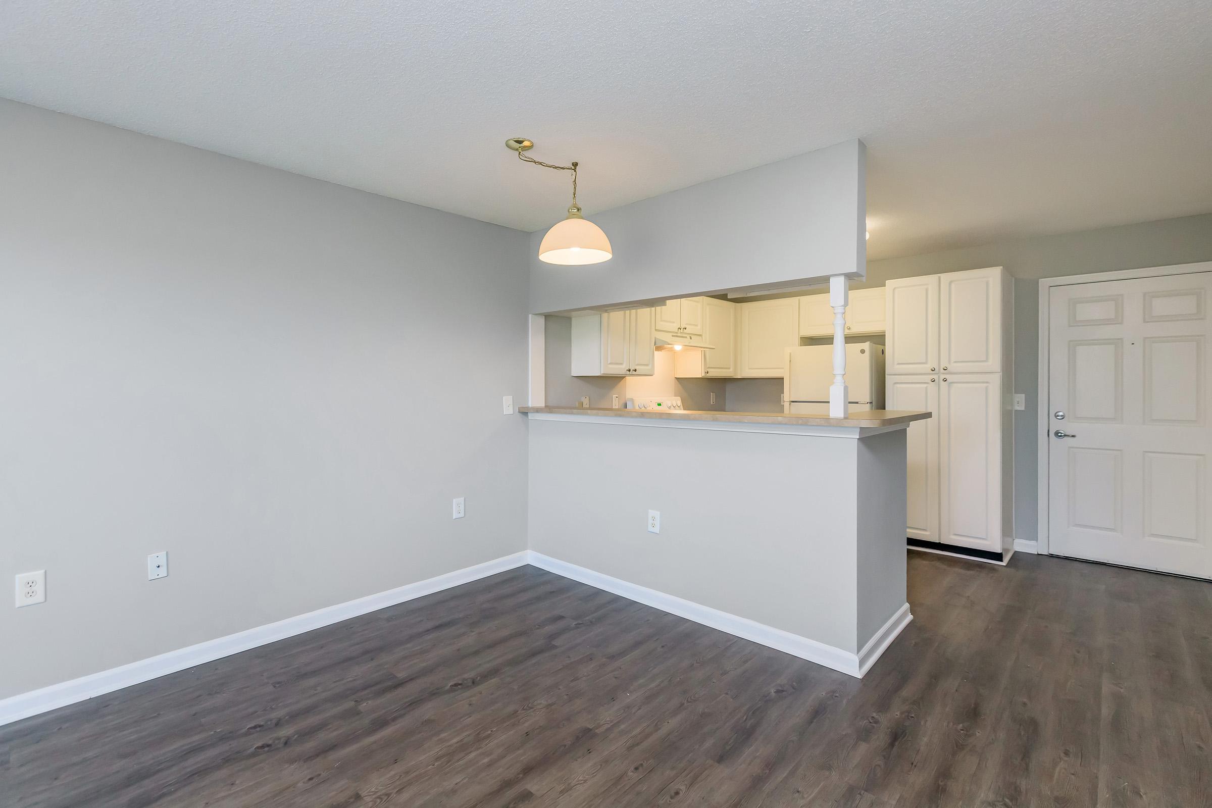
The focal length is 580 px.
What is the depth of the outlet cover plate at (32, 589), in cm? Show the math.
Opposite edges: (30, 572), (30, 605)
True span ≈ 12.7 cm
Span in pixels = 605 - 572 = 33 px
Depth = focal length * true span / span in pixels = 580 * 12.7 / 33 = 223.2 cm
